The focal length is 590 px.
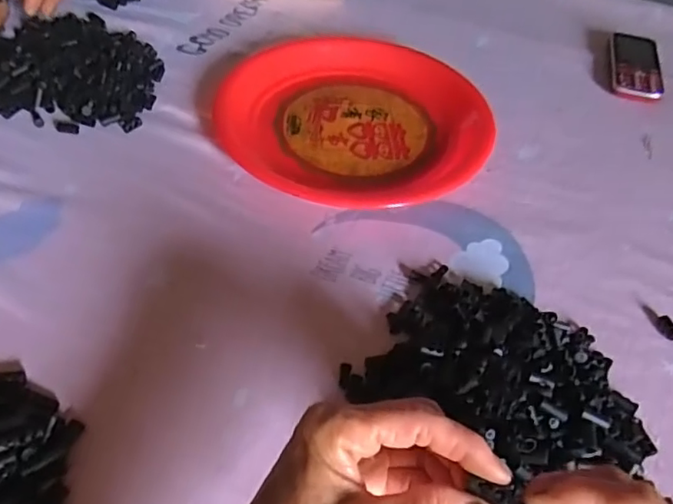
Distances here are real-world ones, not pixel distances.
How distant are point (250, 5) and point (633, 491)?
0.687 m

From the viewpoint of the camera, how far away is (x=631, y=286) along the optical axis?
0.465 metres

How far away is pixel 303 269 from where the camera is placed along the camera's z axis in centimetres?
45.8

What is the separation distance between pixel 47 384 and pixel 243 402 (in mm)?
129

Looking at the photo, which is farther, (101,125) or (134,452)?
(101,125)

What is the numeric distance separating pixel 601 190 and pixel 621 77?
0.597 ft

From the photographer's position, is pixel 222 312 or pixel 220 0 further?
pixel 220 0

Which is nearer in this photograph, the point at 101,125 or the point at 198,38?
the point at 101,125

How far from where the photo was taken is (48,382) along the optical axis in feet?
1.253

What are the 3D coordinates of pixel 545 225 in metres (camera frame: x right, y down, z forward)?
(0.179, -0.023, 0.503)

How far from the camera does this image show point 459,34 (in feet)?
2.367

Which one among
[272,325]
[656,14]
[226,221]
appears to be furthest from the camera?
[656,14]

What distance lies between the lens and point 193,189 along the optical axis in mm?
498

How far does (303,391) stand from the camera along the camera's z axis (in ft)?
1.262

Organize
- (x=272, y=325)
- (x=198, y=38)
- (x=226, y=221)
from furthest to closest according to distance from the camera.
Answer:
(x=198, y=38), (x=226, y=221), (x=272, y=325)

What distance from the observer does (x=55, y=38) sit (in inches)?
25.98

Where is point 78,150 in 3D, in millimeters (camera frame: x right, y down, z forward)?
(-235, -93, 537)

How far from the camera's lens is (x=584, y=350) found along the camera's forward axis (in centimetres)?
40.8

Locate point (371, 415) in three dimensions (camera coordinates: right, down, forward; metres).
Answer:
(0.015, 0.070, 0.253)

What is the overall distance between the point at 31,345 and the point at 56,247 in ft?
0.287

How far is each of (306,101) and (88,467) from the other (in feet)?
1.288

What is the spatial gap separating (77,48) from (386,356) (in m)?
0.488

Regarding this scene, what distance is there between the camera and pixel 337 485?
240 millimetres
